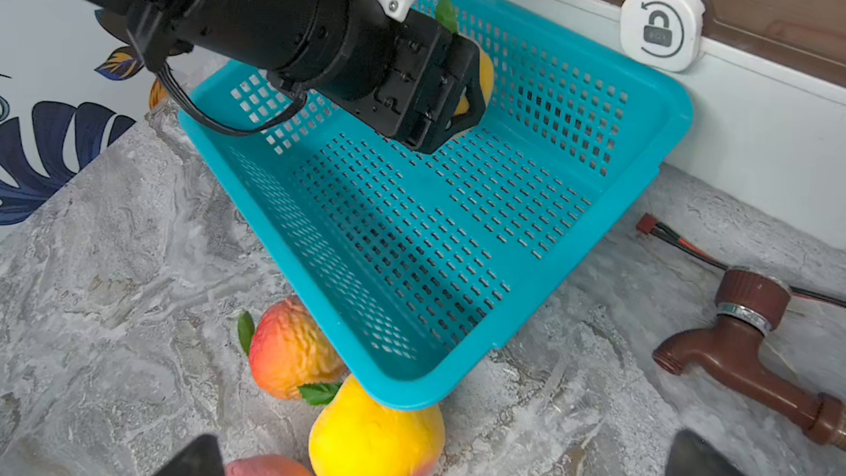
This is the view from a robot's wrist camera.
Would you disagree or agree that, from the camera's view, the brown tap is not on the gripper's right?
disagree
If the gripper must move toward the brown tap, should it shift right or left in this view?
right
